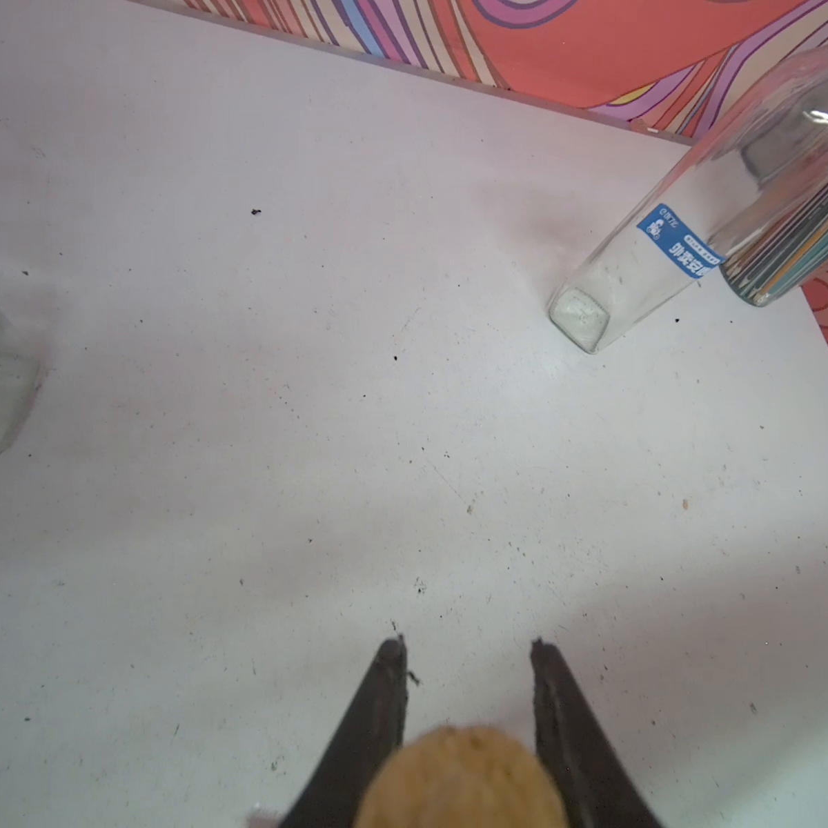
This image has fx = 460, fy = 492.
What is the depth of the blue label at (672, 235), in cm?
26.8
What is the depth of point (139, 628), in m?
0.204
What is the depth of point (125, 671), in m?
0.197
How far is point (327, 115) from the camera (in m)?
0.351
